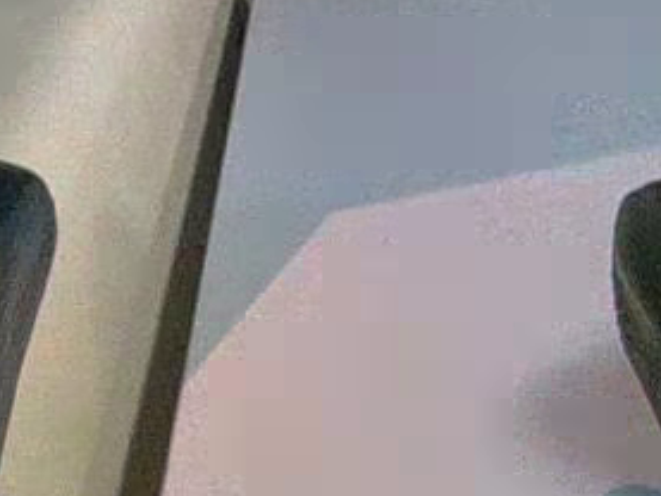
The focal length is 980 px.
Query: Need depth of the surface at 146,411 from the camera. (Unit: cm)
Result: 39.1
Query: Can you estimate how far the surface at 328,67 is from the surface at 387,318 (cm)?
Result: 18.8
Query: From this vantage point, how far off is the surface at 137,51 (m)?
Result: 0.470
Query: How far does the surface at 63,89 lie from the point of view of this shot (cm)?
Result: 38.4
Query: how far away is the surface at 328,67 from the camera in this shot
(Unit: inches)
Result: 18.9
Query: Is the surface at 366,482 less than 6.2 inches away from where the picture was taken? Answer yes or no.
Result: No.
